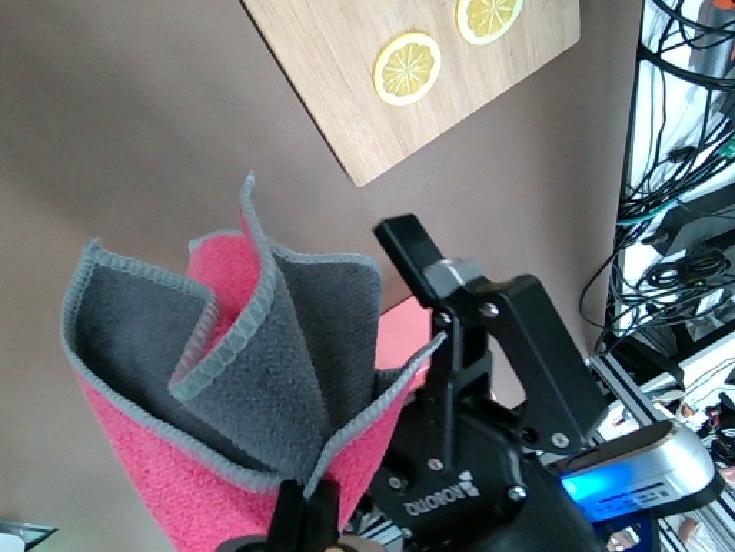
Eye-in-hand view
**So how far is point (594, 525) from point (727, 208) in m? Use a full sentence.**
As the crow flies, point (594, 525) to point (727, 208) is 0.800 metres.

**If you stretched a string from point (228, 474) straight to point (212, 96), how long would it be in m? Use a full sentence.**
distance from point (228, 474) to point (212, 96) is roughly 0.322 metres

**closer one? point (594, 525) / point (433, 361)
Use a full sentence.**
Looking at point (594, 525) and point (433, 361), what sits nearer the lens is point (433, 361).

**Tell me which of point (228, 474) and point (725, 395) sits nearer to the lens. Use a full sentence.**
In this photo, of point (228, 474) and point (725, 395), the one closer to the camera is point (228, 474).

